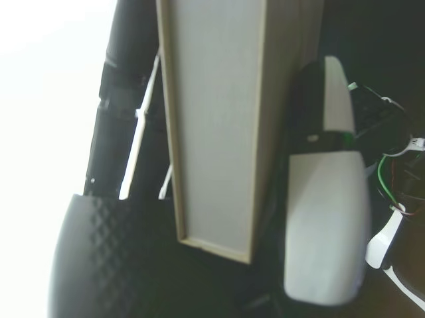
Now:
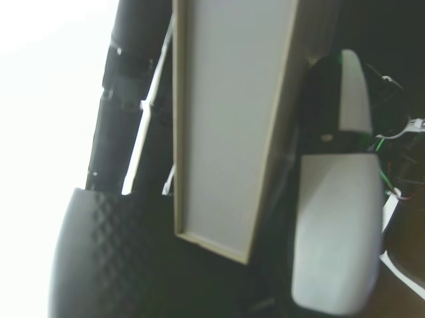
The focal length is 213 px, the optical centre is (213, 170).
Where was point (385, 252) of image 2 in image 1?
[390, 267]
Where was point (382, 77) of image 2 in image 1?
[382, 98]
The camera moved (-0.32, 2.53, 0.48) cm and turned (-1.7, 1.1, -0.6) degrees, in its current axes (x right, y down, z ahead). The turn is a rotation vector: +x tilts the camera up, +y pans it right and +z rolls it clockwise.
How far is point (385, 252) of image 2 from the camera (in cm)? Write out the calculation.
Match in image 1: (390, 267)
Lens distortion: too large to triangulate
Depth ~ 47.9 cm
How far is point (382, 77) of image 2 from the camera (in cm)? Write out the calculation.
Match in image 1: (382, 98)
Lens distortion: too large to triangulate
Depth ~ 31.1 cm
